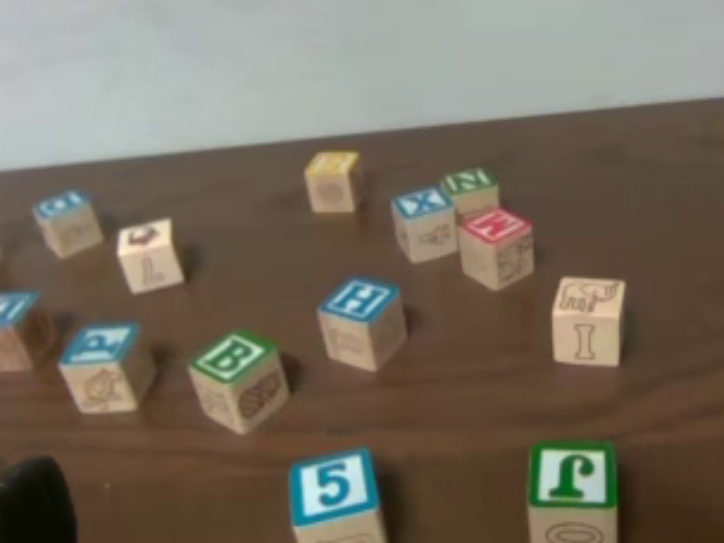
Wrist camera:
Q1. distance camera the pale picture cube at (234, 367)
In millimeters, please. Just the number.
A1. 338

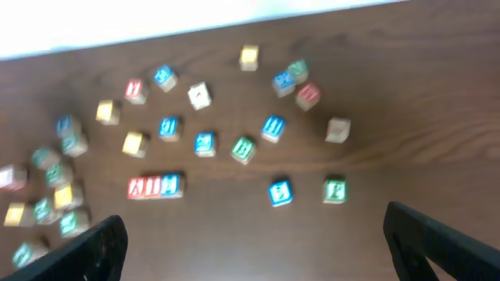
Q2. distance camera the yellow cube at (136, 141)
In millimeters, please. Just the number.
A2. 465

